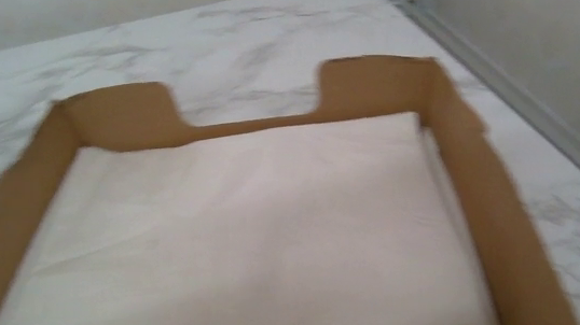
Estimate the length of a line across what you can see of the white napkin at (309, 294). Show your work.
Physical size ≈ 20.1 cm
Edges: (11, 294), (485, 294)
Apparent size = 485 − 11 = 474 px
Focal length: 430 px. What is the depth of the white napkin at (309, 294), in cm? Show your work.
Distance = focal length × physical size ÷ apparent size = 430 × 20.1 ÷ 474 = 18.2 cm
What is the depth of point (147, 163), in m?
0.24
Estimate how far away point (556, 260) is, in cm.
20.2
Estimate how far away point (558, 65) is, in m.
0.32
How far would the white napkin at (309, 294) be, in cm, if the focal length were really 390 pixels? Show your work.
Distance = focal length × physical size ÷ apparent size = 390 × 20.1 ÷ 474 = 16.5 cm
